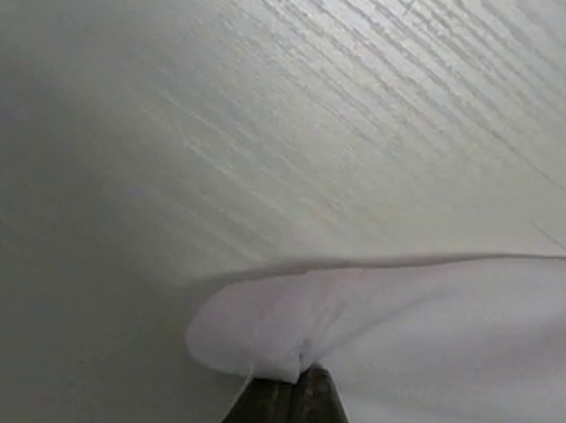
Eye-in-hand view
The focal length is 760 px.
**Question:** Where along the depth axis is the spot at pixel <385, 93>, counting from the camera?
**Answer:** I'd say 140 millimeters.

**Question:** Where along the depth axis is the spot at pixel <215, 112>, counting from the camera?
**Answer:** I'd say 136 millimeters.

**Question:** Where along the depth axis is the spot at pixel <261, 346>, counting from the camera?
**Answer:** I'd say 146 millimeters.

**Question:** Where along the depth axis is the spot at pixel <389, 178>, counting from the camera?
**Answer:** I'd say 144 millimeters.

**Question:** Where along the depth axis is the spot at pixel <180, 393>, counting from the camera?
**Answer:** I'd say 149 millimeters.

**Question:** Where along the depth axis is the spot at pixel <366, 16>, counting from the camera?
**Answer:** I'd say 135 millimeters.

